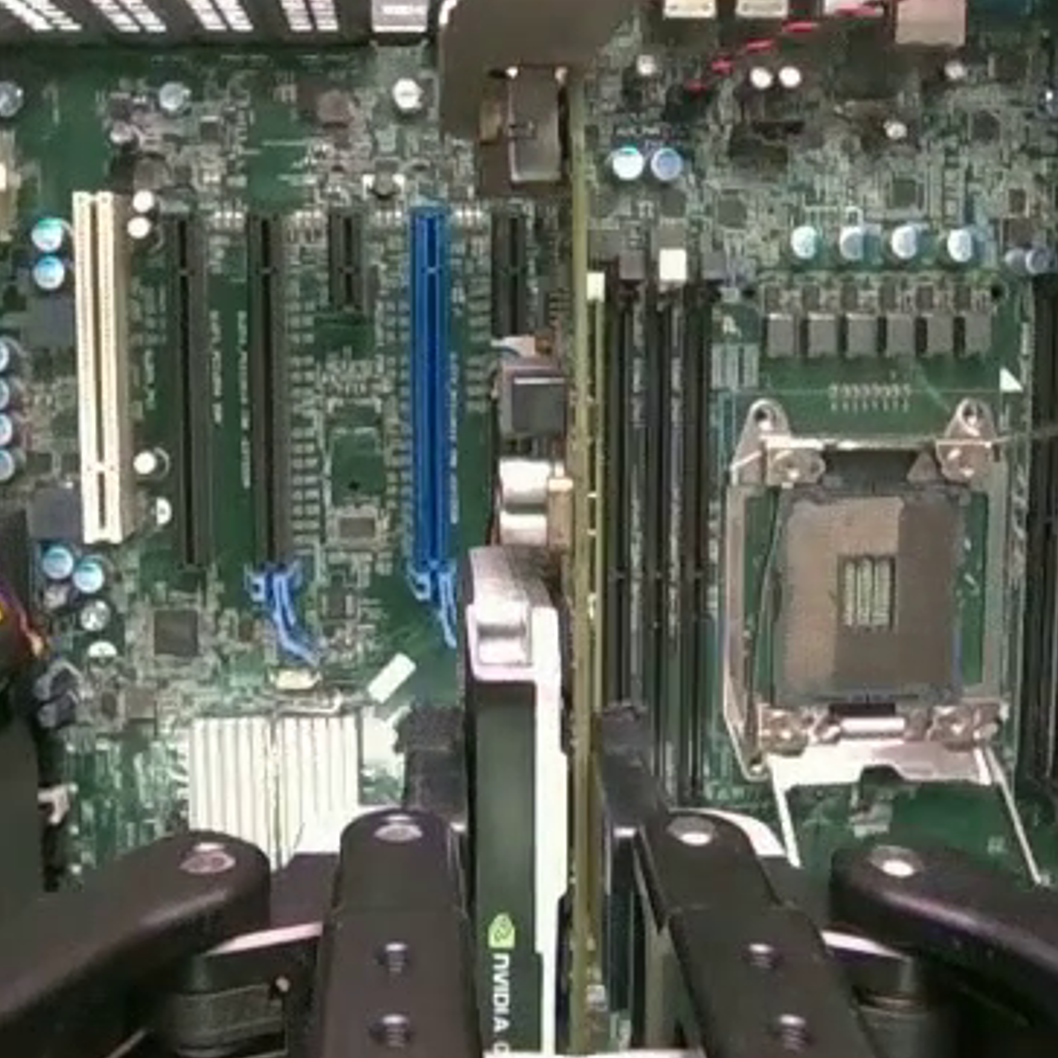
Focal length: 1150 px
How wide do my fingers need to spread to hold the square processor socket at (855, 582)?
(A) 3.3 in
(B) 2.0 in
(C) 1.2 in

B

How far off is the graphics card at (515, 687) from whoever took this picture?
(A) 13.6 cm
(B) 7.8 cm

A

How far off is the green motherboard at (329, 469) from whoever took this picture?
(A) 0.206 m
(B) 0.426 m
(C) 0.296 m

C

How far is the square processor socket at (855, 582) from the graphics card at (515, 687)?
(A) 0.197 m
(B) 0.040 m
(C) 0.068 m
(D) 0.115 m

A

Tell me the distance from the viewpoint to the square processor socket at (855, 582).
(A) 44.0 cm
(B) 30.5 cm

B

